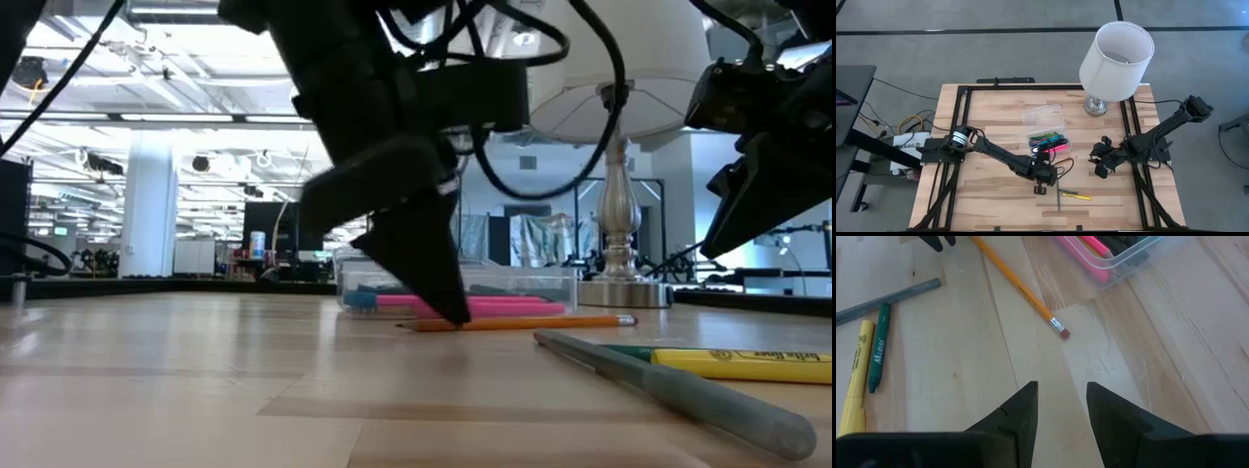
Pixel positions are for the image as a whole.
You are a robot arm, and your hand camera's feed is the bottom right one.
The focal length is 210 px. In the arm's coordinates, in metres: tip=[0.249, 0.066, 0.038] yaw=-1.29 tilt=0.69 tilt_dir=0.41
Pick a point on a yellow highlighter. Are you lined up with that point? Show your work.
Yellow highlighter: at (855, 381)
Going straight down, the gripper lands at: (1065, 401)
Offset right in the image ≈ -0.178 m
Offset up in the image ≈ 0.017 m
Image right, in the arm's axes = (cos(yaw), sin(yaw)) = (cos(-1.29), sin(-1.29)) = (0.277, -0.961)
Image up, in the arm's axes = (-sin(yaw), cos(yaw)) = (0.961, 0.277)
Move = offset right × image right + offset up × image up = -0.178 × (0.277, -0.961) + 0.017 × (0.961, 0.277) = (-0.033, 0.176) m
Goal = tip + move = (0.249, 0.066) + (-0.033, 0.176) = (0.216, 0.242) m
Distance to move = √((-0.033)² + 0.176²) = 0.179 m
Lined up (within 0.02 m)? 0.179 ≥ 0.02, so no
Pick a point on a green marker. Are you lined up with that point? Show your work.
Green marker: at (878, 355)
Going straight down, the gripper lands at: (1065, 401)
Offset right in the image ≈ -0.167 m
Offset up in the image ≈ 0.042 m
Image right, in the arm's axes = (cos(yaw), sin(yaw)) = (cos(-1.29), sin(-1.29)) = (0.277, -0.961)
Image up, in the arm's axes = (-sin(yaw), cos(yaw)) = (0.961, 0.277)
Move = offset right × image right + offset up × image up = -0.167 × (0.277, -0.961) + 0.042 × (0.961, 0.277) = (-0.006, 0.172) m
Goal = tip + move = (0.249, 0.066) + (-0.006, 0.172) = (0.243, 0.238) m
Distance to move = √((-0.006)² + 0.172²) = 0.172 m
Lined up (within 0.02 m)? 0.172 ≥ 0.02, so no
